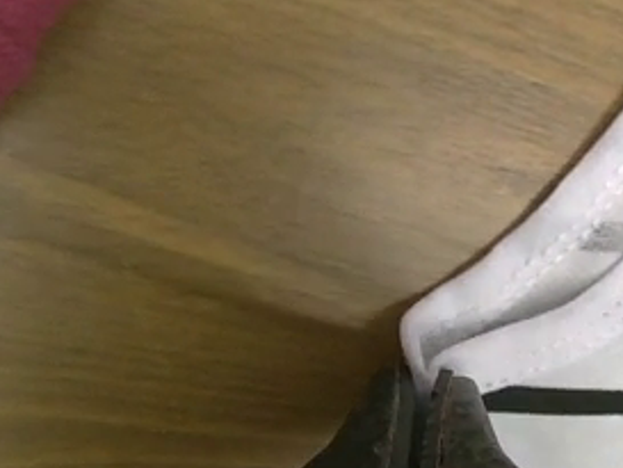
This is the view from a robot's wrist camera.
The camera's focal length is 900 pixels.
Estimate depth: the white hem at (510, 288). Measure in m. 0.151 meters
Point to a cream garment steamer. Cream garment steamer not found
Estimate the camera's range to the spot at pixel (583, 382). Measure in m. 0.156 meters
